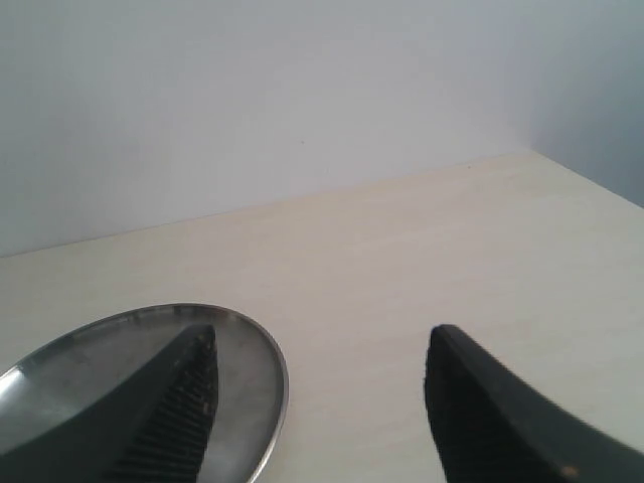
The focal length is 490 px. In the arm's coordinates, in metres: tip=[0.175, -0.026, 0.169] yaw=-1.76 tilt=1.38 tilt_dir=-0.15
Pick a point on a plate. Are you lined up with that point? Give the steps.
Plate: pixel (264, 354)
Where the gripper would land, going straight down: below the picture
Gap right in the picture ≈ -0.078 m
Gap up in the picture ≈ 0.212 m
Picture right, in the arm's axes = (cos(yaw), sin(yaw)) = (cos(-1.76), sin(-1.76)) = (-0.188, -0.982)
Picture up, in the arm's axes = (-sin(yaw), cos(yaw)) = (0.982, -0.188)
Move = gap right · picture right + gap up · picture up = -0.078 · (-0.188, -0.982) + 0.212 · (0.982, -0.188) = (0.223, 0.037) m
New position = tip + move = (0.175, -0.026) + (0.223, 0.037) = (0.398, 0.011) m
Distance to move = √(0.223² + 0.037²) = 0.226 m
Lined up (within 0.02 m)? 0.226 ≥ 0.02, so no
